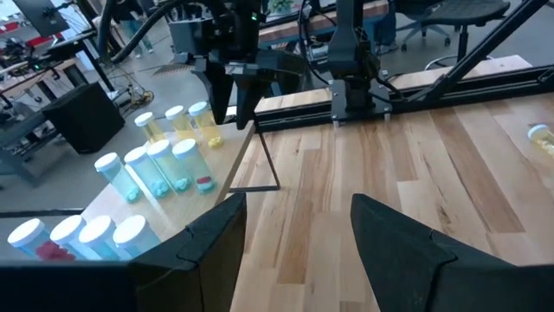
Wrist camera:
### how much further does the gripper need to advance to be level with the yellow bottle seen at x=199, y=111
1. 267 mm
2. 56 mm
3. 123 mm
1. 267 mm

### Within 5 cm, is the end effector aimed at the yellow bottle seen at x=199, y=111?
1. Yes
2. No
2. No

